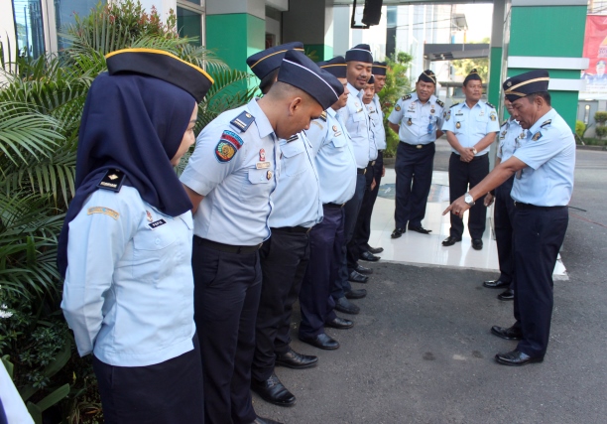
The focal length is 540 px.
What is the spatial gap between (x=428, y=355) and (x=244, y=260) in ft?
6.05

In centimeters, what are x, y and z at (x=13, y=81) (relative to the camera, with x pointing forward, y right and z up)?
(281, -152, 68)

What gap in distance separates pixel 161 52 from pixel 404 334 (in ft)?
9.52

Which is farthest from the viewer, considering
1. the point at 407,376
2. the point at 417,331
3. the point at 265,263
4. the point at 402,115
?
the point at 402,115

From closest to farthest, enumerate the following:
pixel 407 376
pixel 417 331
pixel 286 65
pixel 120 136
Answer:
pixel 120 136 → pixel 286 65 → pixel 407 376 → pixel 417 331

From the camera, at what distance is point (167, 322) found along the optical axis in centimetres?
163

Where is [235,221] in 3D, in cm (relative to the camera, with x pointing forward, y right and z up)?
(224, -28, -4)

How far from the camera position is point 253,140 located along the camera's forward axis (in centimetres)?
225

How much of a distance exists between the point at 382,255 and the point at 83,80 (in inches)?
144

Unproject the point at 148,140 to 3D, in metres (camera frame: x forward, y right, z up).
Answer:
(1.47, -0.42, 0.20)

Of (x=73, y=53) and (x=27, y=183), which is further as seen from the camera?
(x=73, y=53)

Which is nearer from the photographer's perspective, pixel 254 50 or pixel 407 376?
pixel 407 376

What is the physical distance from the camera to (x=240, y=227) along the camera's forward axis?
2252 mm

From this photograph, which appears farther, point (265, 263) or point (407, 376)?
point (407, 376)

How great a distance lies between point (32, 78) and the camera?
9.70 ft

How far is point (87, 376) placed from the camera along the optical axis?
7.89 feet

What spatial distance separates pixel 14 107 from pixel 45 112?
17 cm

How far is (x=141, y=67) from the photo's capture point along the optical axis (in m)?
1.52

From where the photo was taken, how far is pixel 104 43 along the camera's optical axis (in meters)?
4.02

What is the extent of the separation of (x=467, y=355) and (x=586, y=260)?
2.85 m

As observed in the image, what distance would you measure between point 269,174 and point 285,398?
136 cm

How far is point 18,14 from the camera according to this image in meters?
4.35

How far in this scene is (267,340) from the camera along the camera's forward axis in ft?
9.46
